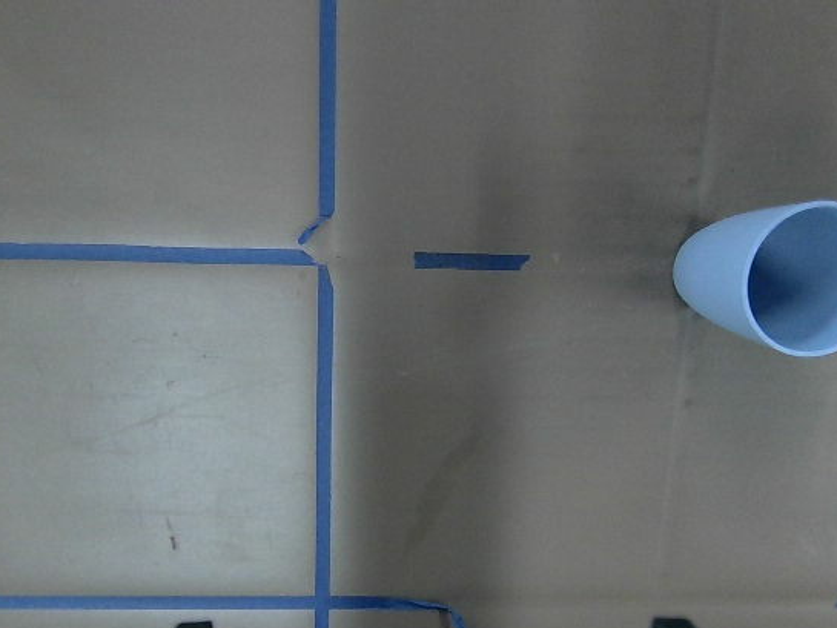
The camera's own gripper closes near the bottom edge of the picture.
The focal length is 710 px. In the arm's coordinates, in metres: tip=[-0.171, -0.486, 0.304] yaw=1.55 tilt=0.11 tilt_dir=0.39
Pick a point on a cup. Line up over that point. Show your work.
Cup: pixel (779, 275)
Going straight down, the gripper lands at: (380, 363)
Gap right in the picture ≈ 0.245 m
Gap up in the picture ≈ 0.057 m
Picture right, in the arm's axes = (cos(yaw), sin(yaw)) = (cos(1.55), sin(1.55)) = (0.021, 1.000)
Picture up, in the arm's axes = (-sin(yaw), cos(yaw)) = (-1.000, 0.021)
Move = gap right · picture right + gap up · picture up = 0.245 · (0.021, 1.000) + 0.057 · (-1.000, 0.021) = (-0.052, 0.246) m
Target = tip + move = (-0.171, -0.486) + (-0.052, 0.246) = (-0.223, -0.240) m
Length of the move = √((-0.052)² + 0.246²) = 0.251 m
Already lined up (within 0.02 m)? 0.251 ≥ 0.02, so no
